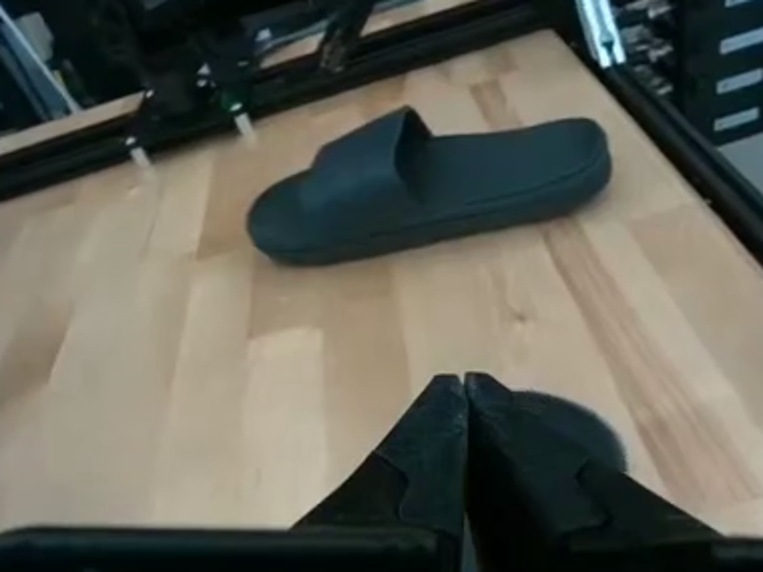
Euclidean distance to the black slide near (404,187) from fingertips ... 29.5cm.
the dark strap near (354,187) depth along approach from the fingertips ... 29.6cm.
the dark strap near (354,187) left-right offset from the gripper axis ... Left by 4.1cm.
